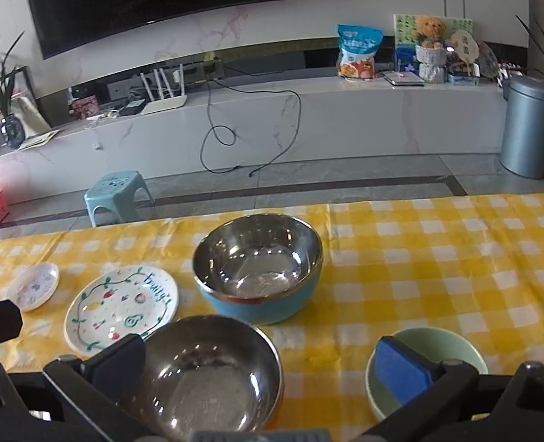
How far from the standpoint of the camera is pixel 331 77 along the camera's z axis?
1573mm

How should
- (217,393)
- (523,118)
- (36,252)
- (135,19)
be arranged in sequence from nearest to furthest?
(217,393) < (36,252) < (523,118) < (135,19)

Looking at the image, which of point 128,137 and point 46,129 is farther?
point 46,129

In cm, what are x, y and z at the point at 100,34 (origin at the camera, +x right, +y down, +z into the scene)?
(-76.3, -86.0, 139.8)

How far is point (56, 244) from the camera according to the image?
0.548 m

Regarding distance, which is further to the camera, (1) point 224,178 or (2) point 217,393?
(1) point 224,178

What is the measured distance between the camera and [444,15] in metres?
1.370

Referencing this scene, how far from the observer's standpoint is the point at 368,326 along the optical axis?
347mm

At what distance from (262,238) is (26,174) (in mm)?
1781

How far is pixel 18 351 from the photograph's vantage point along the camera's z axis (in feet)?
1.179

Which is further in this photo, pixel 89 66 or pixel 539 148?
pixel 89 66

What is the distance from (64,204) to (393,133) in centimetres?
153.6

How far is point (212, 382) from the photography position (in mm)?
273

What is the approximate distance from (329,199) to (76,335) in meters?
1.045

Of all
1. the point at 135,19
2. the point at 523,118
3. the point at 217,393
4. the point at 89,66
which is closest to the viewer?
the point at 217,393

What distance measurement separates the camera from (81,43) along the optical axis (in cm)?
141.3

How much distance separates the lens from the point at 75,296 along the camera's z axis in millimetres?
433

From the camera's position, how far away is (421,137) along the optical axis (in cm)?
146.7

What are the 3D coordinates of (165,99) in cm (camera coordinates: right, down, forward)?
(-47.3, -55.4, 156.8)

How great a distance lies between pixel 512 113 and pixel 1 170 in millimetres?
2470

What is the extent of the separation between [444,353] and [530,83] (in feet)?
4.645

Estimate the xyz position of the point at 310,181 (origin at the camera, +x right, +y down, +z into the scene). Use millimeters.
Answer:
(147, -154, 1421)

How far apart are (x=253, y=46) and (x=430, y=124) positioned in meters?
0.838
